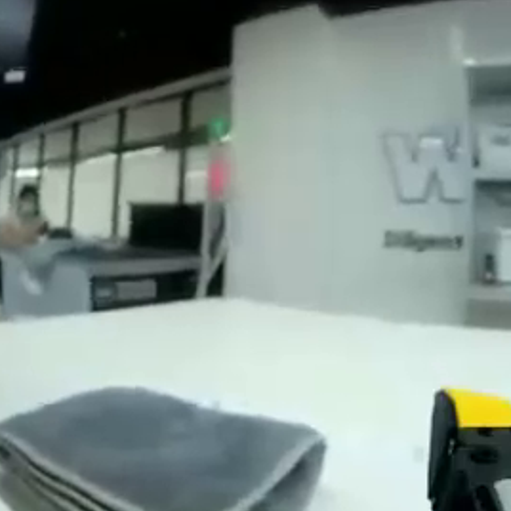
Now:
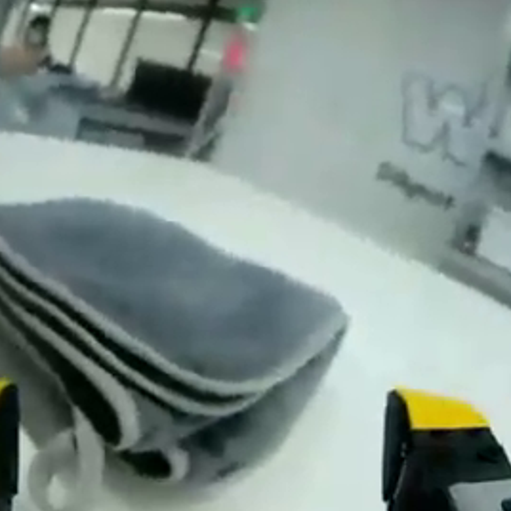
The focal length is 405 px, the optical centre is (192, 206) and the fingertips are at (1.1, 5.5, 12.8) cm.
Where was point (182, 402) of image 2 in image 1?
out of view
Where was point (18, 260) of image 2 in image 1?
[40, 459]
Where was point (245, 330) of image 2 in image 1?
[223, 471]
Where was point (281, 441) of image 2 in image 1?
out of view
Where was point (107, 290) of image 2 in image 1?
[108, 470]
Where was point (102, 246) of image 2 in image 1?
[105, 430]
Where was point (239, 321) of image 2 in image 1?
[219, 464]
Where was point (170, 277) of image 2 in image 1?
[161, 443]
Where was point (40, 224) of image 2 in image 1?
[56, 423]
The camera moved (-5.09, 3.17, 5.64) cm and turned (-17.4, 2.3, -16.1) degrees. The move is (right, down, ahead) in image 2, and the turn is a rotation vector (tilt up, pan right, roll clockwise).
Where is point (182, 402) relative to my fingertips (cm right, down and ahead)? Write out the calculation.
In image 1: out of view, so can't triangulate
Depth by eye ≈ 12.1 cm
Right of the camera ≈ -0.3 cm
Down from the camera ≈ 6.4 cm
Offset = (right, down, depth) - fingertips = (-0.3, 6.4, 12.1) - (1.1, 5.5, 12.8) = (-1.4, 0.9, -0.7) cm
Between the fingers? yes
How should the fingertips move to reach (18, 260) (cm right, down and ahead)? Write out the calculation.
In image 1: (40, 459)
Lens distortion: too large to triangulate
Depth by eye ≈ 16.2 cm
Right of the camera ≈ -7.5 cm
Down from the camera ≈ 2.3 cm
Offset = (right, down, depth) - fingertips = (-7.5, 2.3, 16.2) - (1.1, 5.5, 12.8) = (-8.6, -3.2, 3.4) cm
Between the fingers? no
